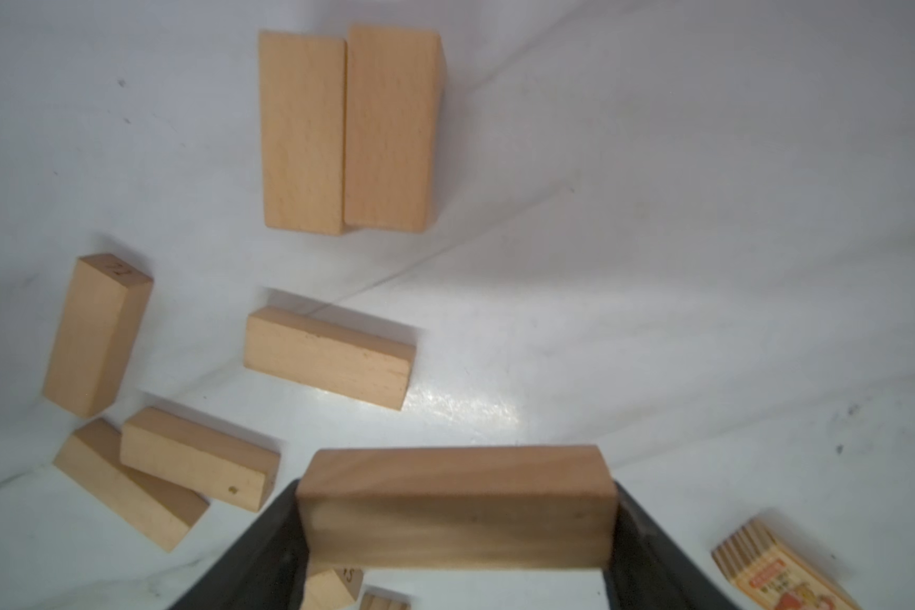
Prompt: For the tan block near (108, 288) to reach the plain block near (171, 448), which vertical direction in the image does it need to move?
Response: down

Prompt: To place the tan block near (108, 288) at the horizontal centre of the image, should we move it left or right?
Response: right

